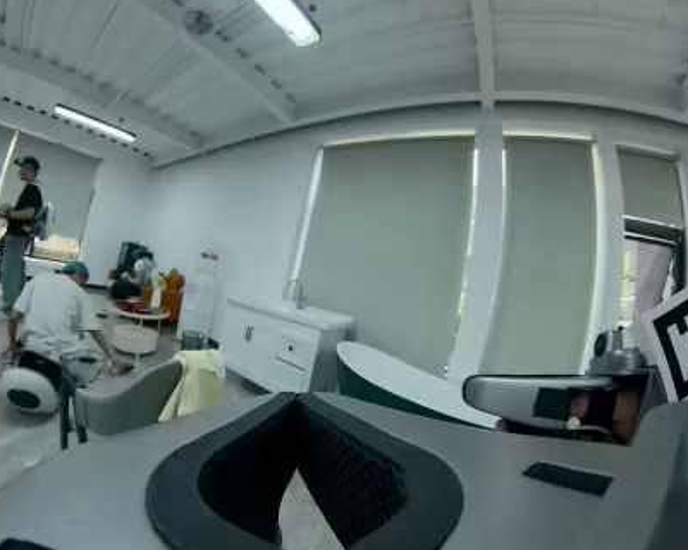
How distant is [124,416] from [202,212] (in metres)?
3.385

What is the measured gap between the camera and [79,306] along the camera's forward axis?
44.12 inches

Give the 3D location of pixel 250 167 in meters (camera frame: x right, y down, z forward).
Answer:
(-1.145, -1.373, 2.980)

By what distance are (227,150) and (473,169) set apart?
3.092 metres

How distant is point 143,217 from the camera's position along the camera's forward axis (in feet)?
12.777

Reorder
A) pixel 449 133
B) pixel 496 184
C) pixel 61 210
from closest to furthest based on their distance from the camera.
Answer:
pixel 496 184, pixel 449 133, pixel 61 210

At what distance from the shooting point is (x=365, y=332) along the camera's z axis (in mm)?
2246

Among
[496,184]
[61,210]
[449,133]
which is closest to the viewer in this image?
[496,184]

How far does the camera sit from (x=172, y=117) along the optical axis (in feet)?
8.902

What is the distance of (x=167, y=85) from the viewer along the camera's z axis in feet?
6.756

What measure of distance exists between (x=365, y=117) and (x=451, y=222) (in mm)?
1372

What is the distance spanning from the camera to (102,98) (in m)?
1.933

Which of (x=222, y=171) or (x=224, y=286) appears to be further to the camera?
(x=222, y=171)

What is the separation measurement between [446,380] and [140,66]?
395.2cm

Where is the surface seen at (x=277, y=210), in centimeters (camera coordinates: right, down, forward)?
(-70.4, -70.7, 270.5)

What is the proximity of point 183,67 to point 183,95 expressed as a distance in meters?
0.519

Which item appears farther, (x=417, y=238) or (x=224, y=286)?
(x=224, y=286)

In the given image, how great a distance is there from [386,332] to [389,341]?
7.6cm

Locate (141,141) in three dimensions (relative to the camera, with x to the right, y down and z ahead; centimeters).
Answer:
(-328.5, -228.0, 321.5)

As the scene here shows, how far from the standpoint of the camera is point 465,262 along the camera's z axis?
2.015 metres

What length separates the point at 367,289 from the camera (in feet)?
7.517

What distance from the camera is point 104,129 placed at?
2271 mm

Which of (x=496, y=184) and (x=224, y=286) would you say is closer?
(x=496, y=184)
